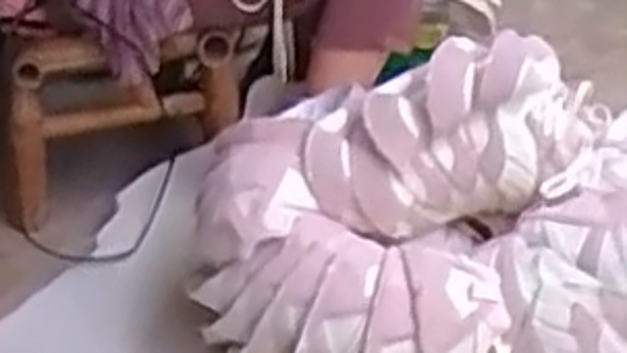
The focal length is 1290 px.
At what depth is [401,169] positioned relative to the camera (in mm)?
1249

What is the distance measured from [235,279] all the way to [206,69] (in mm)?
442

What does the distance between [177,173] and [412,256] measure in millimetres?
452

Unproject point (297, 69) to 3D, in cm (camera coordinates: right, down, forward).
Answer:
(-2.0, -13.9, 166.6)

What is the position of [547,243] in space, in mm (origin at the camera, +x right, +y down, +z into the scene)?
(215, 62, 1189)

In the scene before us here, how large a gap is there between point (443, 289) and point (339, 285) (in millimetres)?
93

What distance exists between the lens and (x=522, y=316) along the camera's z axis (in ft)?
3.875

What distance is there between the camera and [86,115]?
1.557 m

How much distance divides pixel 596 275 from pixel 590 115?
22.2 cm

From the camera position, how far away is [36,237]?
153.2cm

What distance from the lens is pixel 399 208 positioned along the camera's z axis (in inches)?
49.25

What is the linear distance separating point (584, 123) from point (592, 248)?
0.606ft

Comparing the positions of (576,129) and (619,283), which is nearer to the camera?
(619,283)

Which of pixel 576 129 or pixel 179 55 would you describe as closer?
pixel 576 129

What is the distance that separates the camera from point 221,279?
122.4 cm

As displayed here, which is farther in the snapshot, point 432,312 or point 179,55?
point 179,55

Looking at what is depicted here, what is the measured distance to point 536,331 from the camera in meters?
1.177

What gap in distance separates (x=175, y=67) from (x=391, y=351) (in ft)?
1.954

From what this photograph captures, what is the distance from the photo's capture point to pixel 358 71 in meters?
1.556

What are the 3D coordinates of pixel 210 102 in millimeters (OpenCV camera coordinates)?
(-129, -92, 1609)

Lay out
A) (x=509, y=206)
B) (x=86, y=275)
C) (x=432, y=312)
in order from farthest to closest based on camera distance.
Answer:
1. (x=86, y=275)
2. (x=509, y=206)
3. (x=432, y=312)

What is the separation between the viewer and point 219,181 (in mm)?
1237

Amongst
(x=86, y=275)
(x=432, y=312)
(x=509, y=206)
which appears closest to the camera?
(x=432, y=312)
